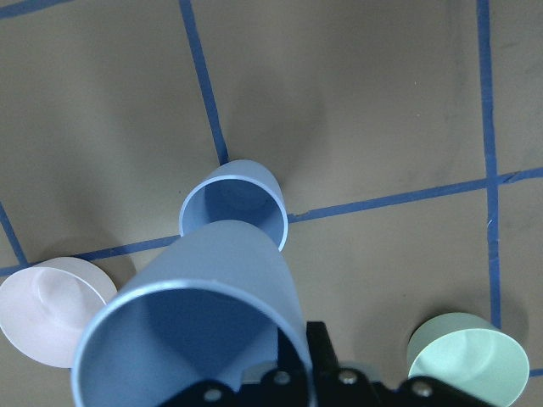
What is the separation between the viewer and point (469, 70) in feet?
1.115

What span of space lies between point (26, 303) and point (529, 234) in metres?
0.523

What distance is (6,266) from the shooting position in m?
0.422

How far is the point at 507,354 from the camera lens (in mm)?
408

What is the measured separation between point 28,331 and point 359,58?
431 millimetres

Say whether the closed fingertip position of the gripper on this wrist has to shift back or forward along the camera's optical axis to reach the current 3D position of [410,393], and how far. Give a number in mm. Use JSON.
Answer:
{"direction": "back", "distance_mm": 57}

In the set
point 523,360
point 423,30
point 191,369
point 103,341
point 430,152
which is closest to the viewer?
point 103,341

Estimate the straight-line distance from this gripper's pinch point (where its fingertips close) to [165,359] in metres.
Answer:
0.075

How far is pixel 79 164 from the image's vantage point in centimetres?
38.1

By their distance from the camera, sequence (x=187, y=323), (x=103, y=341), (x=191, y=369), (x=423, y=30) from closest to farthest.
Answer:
(x=103, y=341)
(x=191, y=369)
(x=187, y=323)
(x=423, y=30)

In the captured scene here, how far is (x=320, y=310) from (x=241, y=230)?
247 millimetres

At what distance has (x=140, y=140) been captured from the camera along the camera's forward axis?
371 mm

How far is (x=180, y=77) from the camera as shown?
1.152 feet

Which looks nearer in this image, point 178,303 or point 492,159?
point 178,303

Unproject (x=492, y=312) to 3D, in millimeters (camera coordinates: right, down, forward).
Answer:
(233, 116, 418)

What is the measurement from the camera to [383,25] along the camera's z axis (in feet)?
1.085

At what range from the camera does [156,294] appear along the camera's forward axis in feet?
0.690

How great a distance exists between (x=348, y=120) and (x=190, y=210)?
0.542ft

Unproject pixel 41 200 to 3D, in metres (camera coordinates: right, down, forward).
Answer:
(-0.232, -0.003, 0.395)

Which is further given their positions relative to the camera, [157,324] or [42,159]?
[42,159]

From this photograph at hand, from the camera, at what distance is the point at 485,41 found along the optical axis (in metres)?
0.332

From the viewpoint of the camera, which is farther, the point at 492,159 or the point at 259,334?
the point at 492,159

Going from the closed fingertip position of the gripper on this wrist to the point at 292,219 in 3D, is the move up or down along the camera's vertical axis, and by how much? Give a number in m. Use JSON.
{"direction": "up", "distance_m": 0.042}

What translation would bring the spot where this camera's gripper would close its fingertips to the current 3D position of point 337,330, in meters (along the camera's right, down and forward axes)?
(0.058, 0.081, 0.272)

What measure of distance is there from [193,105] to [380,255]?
234 millimetres

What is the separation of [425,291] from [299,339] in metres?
0.323

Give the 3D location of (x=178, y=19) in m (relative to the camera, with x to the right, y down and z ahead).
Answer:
(-0.081, -0.156, 0.336)
